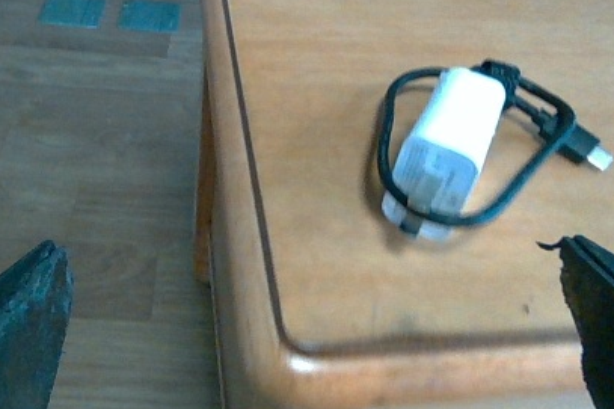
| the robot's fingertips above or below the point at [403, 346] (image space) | above |
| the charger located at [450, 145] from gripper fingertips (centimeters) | 9.8 |
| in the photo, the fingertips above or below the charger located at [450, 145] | below |
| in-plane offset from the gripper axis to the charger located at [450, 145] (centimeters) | right: 5.1; down: 2.5 |
